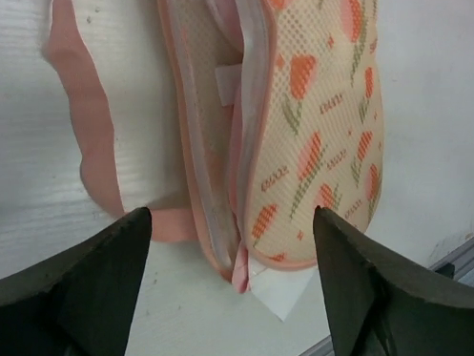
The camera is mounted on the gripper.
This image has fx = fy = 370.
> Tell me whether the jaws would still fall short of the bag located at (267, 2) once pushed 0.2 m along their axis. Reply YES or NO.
NO
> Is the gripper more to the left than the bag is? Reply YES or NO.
YES
